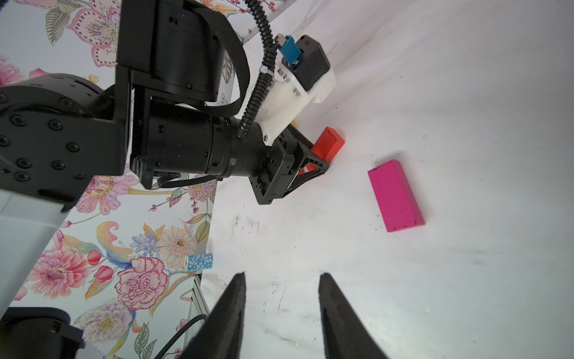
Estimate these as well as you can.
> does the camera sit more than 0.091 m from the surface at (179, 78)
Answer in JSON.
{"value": true}
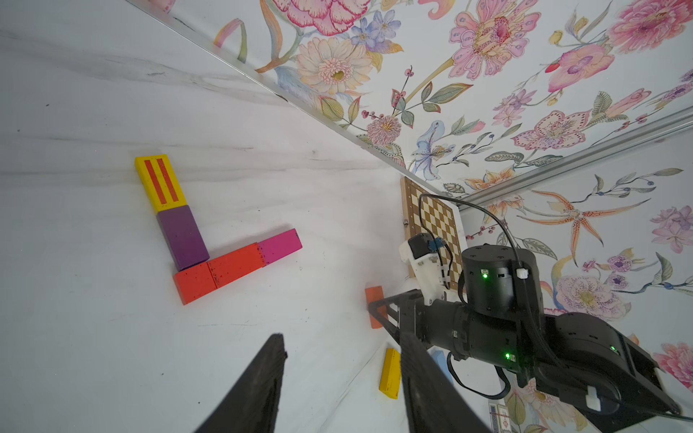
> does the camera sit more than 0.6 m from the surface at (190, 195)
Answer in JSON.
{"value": false}
